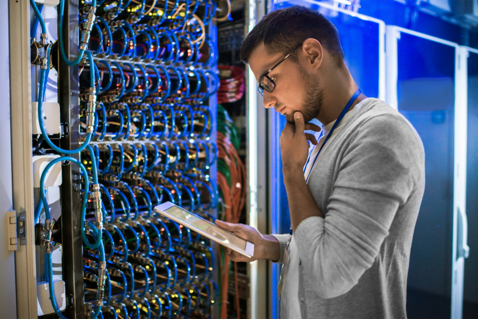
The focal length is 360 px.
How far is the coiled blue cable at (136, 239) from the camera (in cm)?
183.7
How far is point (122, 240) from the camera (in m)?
1.751
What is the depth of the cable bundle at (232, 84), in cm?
238.5
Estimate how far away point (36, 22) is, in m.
1.514
